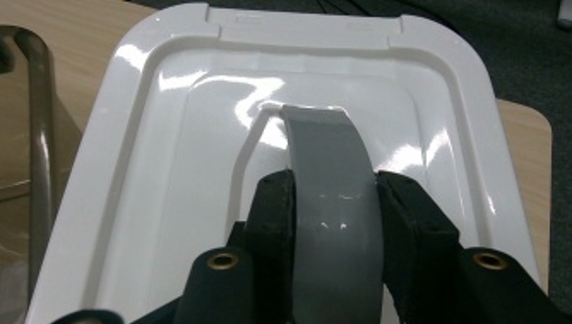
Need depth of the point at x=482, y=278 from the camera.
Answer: 62 mm
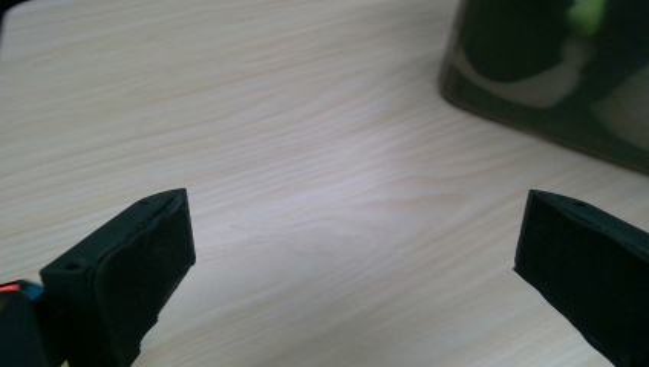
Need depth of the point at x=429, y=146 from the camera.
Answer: 241 mm
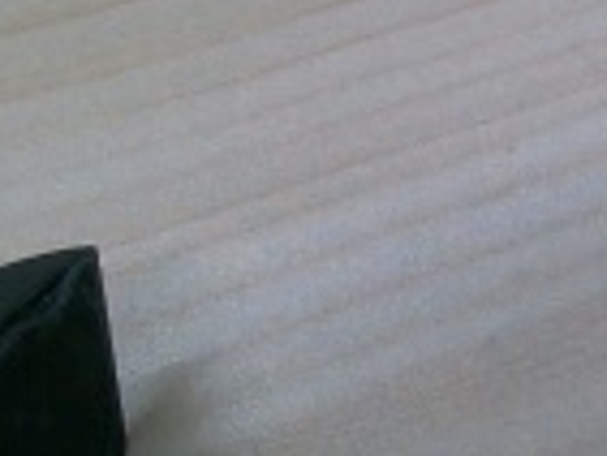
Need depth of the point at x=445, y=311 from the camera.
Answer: 102 mm
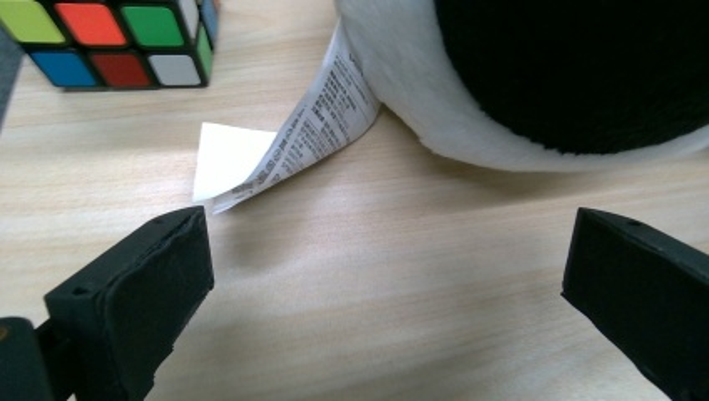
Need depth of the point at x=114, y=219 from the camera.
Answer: 116 mm
